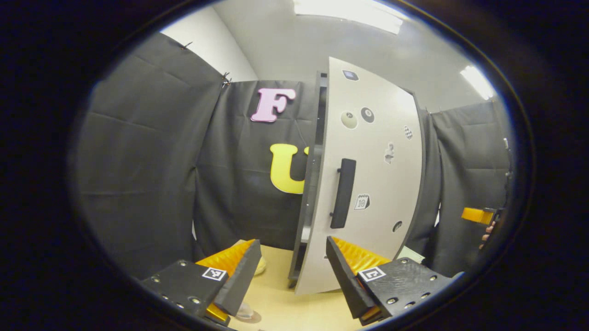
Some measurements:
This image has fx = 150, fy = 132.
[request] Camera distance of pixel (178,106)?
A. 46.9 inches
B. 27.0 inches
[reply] B
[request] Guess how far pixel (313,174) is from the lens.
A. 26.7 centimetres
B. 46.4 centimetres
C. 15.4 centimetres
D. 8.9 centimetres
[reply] B
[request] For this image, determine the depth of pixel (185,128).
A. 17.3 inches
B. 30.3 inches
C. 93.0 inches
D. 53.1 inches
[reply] B
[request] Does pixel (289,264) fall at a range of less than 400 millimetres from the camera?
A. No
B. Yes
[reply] A
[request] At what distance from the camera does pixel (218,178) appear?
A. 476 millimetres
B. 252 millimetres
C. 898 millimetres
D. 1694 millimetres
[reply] C
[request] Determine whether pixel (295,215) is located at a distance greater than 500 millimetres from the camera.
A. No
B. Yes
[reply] B
